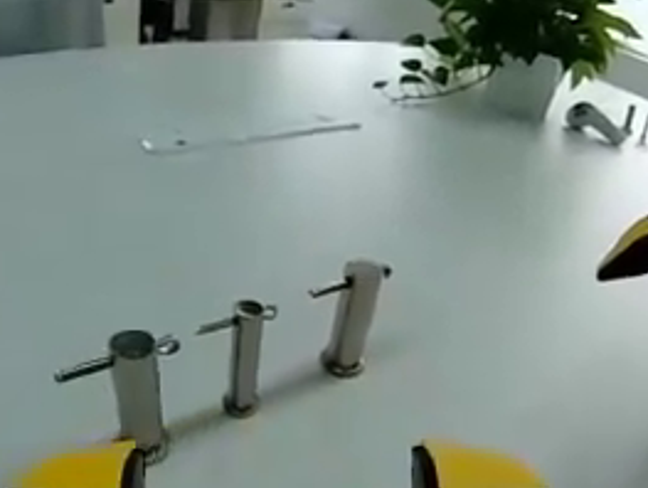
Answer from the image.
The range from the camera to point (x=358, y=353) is 11.1 in.
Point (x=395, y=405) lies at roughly 10.7 in from the camera.
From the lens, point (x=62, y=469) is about 3.4 in away.
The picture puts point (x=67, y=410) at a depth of 8.9 in.
